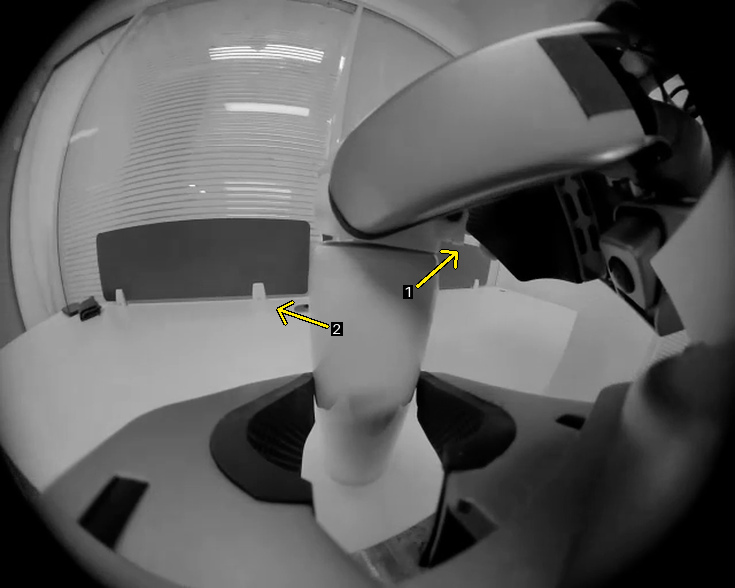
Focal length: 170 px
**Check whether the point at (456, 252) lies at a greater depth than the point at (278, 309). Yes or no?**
Yes.

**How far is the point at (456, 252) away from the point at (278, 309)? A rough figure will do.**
84 centimeters.

